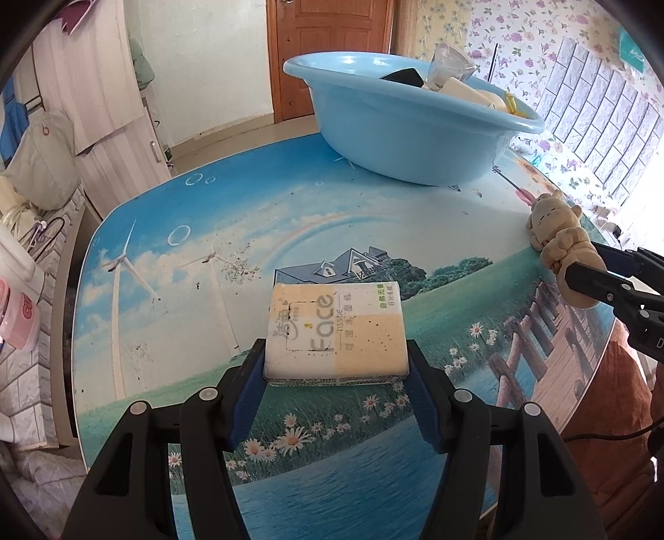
The light blue basin @ (x=394, y=141): how much farther than the tissue pack @ (x=336, y=332) (cm)? Tell me briefly. That's about 5.3 cm.
How far is point (x=466, y=109) from the tissue pack @ (x=336, y=332) (cm)? Tell me briefly. It comes to 14.0 cm.
quick q: the picture-printed table @ (x=207, y=258) under 30 cm from the cam? yes
Could you tell me how far apart the picture-printed table @ (x=207, y=258) and the light blue basin @ (x=394, y=141) really are (cm)? Tell me briefly. Around 15.6 cm, point to point.
Depth of point (x=466, y=109) from the viewer (cm)? Tell me briefly. It's about 10.6 cm away.
